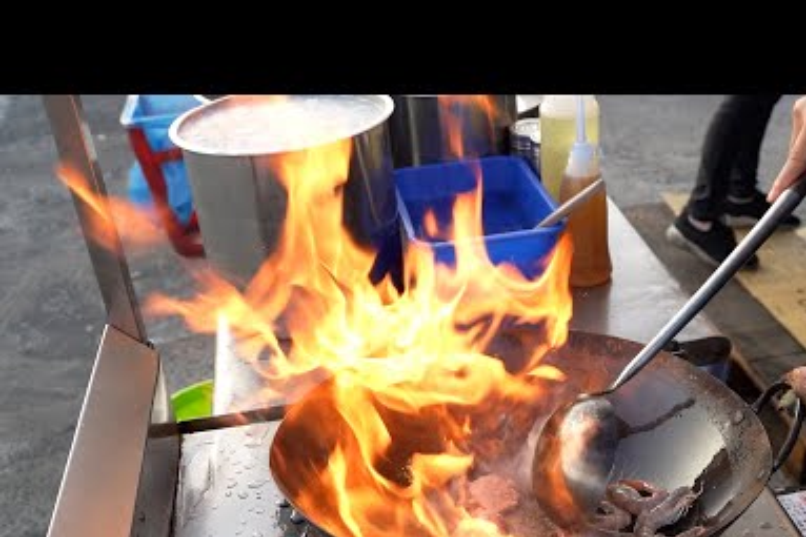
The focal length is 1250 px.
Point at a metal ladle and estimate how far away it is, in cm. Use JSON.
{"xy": [596, 420], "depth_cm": 114.6}
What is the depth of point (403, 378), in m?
1.194
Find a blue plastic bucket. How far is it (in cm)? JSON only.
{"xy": [497, 209], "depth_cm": 151.4}
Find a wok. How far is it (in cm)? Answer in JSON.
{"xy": [649, 449], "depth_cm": 118.4}
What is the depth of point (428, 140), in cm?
155.3
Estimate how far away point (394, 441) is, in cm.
119.9
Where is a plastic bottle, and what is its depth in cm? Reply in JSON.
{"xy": [586, 215], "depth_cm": 144.6}
